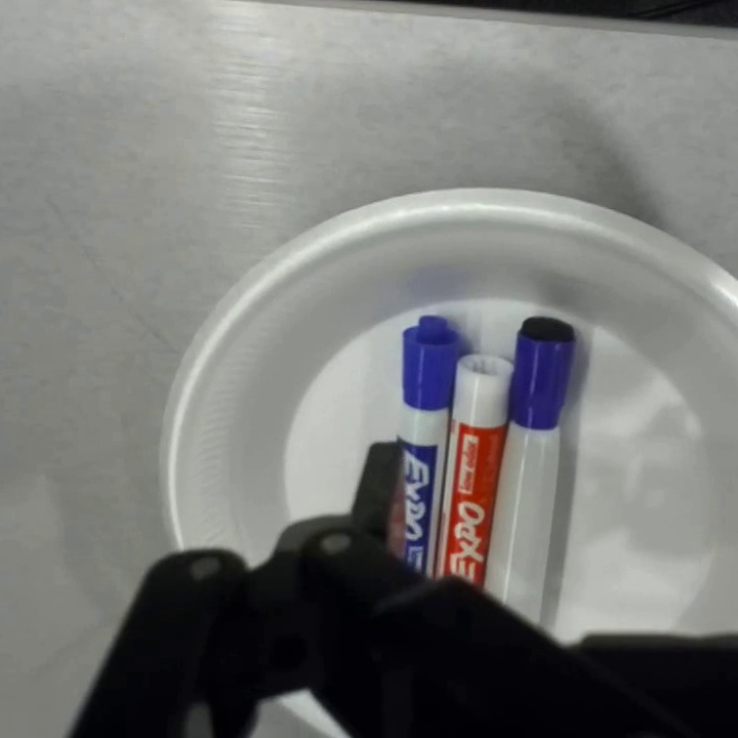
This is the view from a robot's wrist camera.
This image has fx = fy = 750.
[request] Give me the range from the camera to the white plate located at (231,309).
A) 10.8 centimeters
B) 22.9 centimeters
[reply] B
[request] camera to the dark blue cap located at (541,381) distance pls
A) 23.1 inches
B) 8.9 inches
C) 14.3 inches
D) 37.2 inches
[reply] B
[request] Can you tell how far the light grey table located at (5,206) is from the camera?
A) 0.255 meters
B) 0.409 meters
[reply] A
